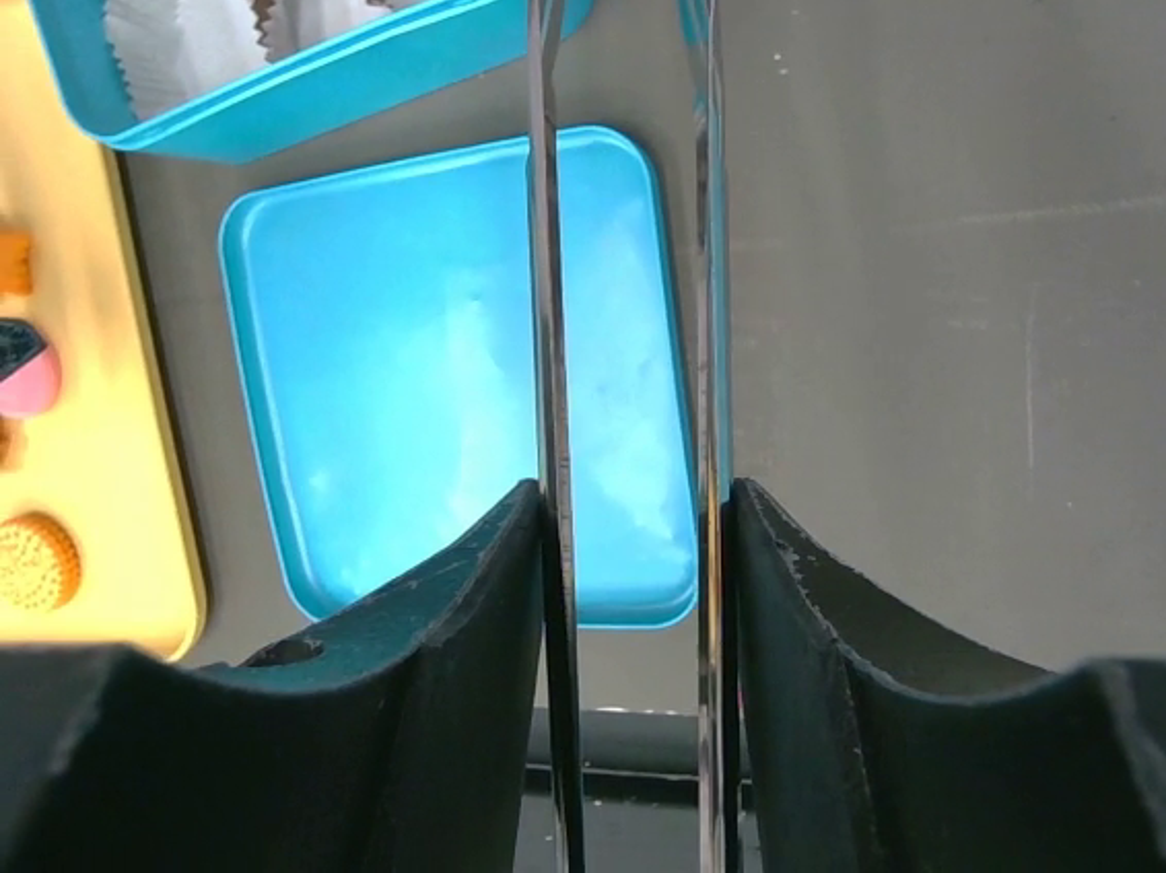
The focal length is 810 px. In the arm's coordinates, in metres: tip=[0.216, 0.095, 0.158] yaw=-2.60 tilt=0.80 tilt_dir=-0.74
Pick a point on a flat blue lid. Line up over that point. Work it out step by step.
Flat blue lid: at (454, 357)
Spot straight below the gripper: (758, 396)
Error right in the image ≈ -0.121 m
Error up in the image ≈ 0.011 m
Image right, in the arm's axes = (cos(yaw), sin(yaw)) = (cos(-2.60), sin(-2.60)) = (-0.857, -0.516)
Image up, in the arm's axes = (-sin(yaw), cos(yaw)) = (0.516, -0.857)
Move = error right × image right + error up × image up = -0.121 × (-0.857, -0.516) + 0.011 × (0.516, -0.857) = (0.109, 0.053) m
New position = tip + move = (0.216, 0.095) + (0.109, 0.053) = (0.325, 0.148) m
Distance to move = √(0.109² + 0.053²) = 0.121 m
Lined up before moving (within 0.02 m)? 0.121 ≥ 0.02, so no
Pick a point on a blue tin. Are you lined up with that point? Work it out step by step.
Blue tin: at (330, 81)
Spot straight below the gripper: (758, 396)
Error right in the image ≈ -0.141 m
Error up in the image ≈ 0.108 m
Image right, in the arm's axes = (cos(yaw), sin(yaw)) = (cos(-2.60), sin(-2.60)) = (-0.857, -0.516)
Image up, in the arm's axes = (-sin(yaw), cos(yaw)) = (0.516, -0.857)
Move = error right × image right + error up × image up = -0.141 × (-0.857, -0.516) + 0.108 × (0.516, -0.857) = (0.177, -0.020) m
New position = tip + move = (0.216, 0.095) + (0.177, -0.020) = (0.393, 0.075) m
Distance to move = √(0.177² + (-0.020)²) = 0.178 m
Lined up (within 0.02 m)? 0.178 ≥ 0.02, so no
